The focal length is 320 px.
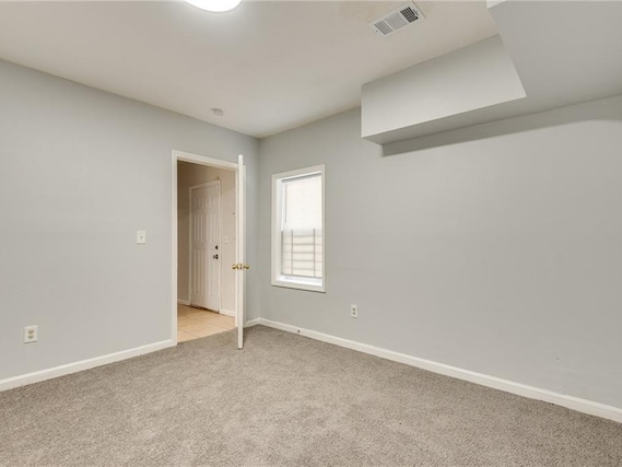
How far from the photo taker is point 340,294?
3518 mm

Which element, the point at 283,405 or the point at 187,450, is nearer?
the point at 187,450

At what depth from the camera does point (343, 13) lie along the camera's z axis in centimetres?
197

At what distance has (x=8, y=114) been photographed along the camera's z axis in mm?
2598

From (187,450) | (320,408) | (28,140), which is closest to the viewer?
(187,450)

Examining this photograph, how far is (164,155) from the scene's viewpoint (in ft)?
11.5

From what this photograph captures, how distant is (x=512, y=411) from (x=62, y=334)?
3.57 meters

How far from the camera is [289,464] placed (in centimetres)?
166

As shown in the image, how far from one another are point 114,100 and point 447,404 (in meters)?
3.90

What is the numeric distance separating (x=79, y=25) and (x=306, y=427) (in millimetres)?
2970

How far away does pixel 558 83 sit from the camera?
6.12 ft

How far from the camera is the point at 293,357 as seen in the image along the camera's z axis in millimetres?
3168

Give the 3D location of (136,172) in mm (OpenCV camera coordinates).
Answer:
(-1758, -618, 3300)

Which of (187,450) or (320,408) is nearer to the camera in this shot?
(187,450)

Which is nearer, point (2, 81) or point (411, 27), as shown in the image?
point (411, 27)

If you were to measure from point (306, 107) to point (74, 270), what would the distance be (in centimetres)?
268

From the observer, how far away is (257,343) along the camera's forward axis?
11.8 feet

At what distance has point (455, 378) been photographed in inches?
103

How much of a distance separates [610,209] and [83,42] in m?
3.78

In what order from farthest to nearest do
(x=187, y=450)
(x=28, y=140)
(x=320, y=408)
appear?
(x=28, y=140)
(x=320, y=408)
(x=187, y=450)

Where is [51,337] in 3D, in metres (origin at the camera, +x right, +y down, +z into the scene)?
(-2.16, 0.87, 2.77)

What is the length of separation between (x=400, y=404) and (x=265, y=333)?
83.9 inches

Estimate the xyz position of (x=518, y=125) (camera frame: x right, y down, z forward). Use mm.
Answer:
(1576, -819, 2355)
